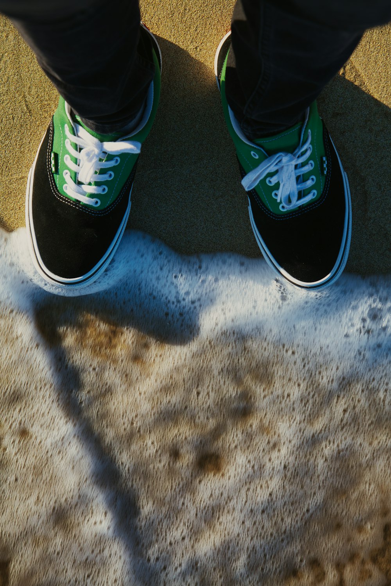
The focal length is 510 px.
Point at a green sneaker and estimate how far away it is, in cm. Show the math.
Location: (84, 192)
Edges: (50, 280), (144, 27)
Span in the image = √((144 − 50)² + (280 − 27)²) = 270 px
True span ≈ 27.5 cm
Distance = focal length × true span / span in the image = 510 × 27.5 / 270 = 51.9 cm
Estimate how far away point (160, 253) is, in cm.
59.3
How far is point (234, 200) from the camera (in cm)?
57.4
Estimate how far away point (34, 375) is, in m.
0.595
